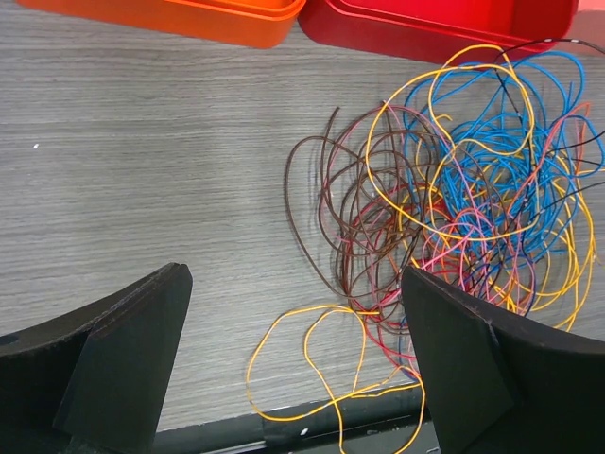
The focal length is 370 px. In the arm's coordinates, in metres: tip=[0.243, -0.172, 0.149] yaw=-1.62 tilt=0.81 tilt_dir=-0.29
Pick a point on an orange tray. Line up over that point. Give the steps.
Orange tray: pixel (219, 21)
Spot straight below the gripper: (251, 236)
Offset right in the image: about -0.024 m
Offset up in the image: about 0.135 m
Image right, in the arm's axes = (cos(yaw), sin(yaw)) = (cos(-1.62), sin(-1.62)) = (-0.049, -0.999)
Image up, in the arm's axes = (-sin(yaw), cos(yaw)) = (0.999, -0.049)
Move = offset right * image right + offset up * image up = -0.024 * (-0.049, -0.999) + 0.135 * (0.999, -0.049) = (0.136, 0.017) m
Goal = tip + move = (0.243, -0.172) + (0.136, 0.017) = (0.379, -0.155) m
Length of the move = sqrt(0.136^2 + 0.017^2) = 0.137 m
Lined up before moving (within 0.02 m)? 0.137 >= 0.02, so no
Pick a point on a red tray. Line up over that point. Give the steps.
Red tray: pixel (425, 30)
Spot straight below the gripper: (251, 236)
Offset right in the image: about 0.105 m
Offset up in the image: about 0.137 m
Image right, in the arm's axes = (cos(yaw), sin(yaw)) = (cos(-1.62), sin(-1.62)) = (-0.049, -0.999)
Image up, in the arm's axes = (-sin(yaw), cos(yaw)) = (0.999, -0.049)
Move = offset right * image right + offset up * image up = 0.105 * (-0.049, -0.999) + 0.137 * (0.999, -0.049) = (0.132, -0.112) m
Goal = tip + move = (0.243, -0.172) + (0.132, -0.112) = (0.375, -0.284) m
Length of the move = sqrt(0.132^2 + (-0.112)^2) = 0.173 m
Lined up before moving (within 0.02 m)? 0.173 >= 0.02, so no
